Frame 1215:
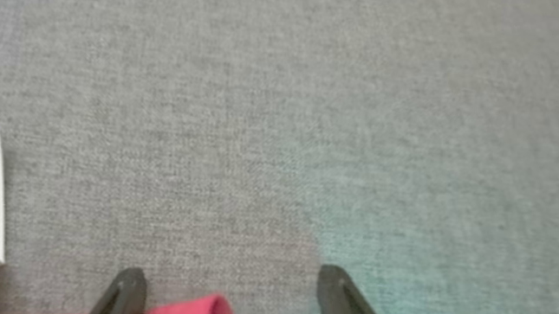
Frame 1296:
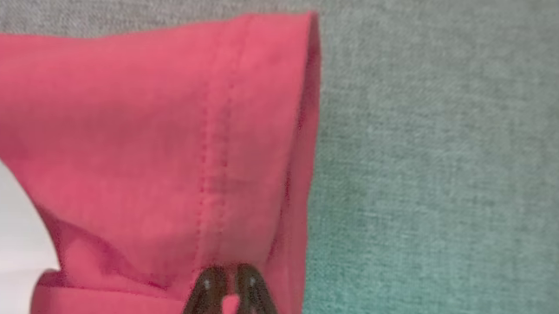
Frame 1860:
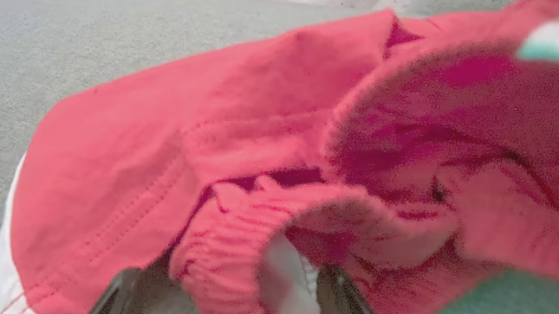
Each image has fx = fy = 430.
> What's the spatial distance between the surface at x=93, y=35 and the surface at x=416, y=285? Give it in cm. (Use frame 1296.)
10.9 centimeters
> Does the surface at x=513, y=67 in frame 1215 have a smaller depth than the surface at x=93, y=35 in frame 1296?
No
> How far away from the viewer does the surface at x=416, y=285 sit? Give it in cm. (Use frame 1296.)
10.7 centimeters
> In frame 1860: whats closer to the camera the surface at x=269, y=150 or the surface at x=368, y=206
The surface at x=368, y=206
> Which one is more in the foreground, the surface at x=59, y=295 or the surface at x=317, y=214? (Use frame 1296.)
The surface at x=59, y=295
